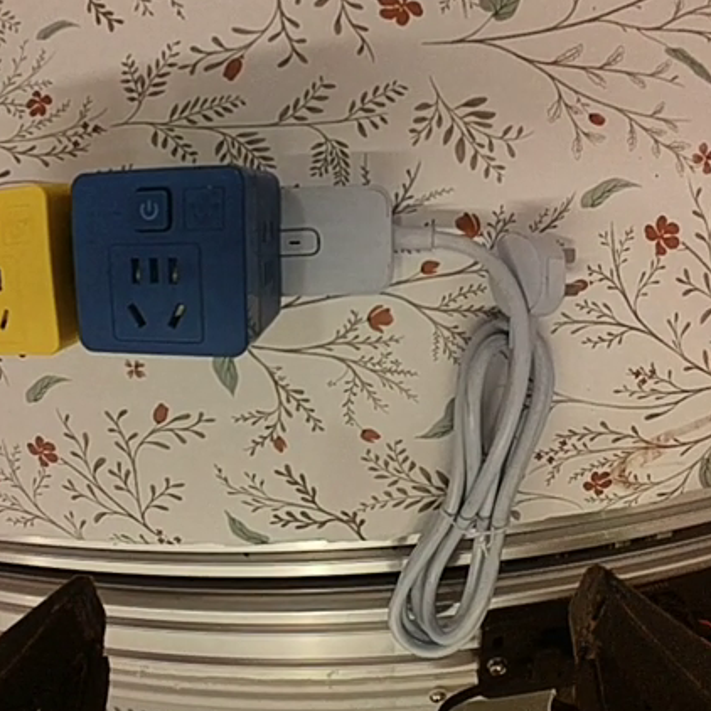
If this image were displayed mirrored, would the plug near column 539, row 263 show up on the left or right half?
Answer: left
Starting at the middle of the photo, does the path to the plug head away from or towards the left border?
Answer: away from
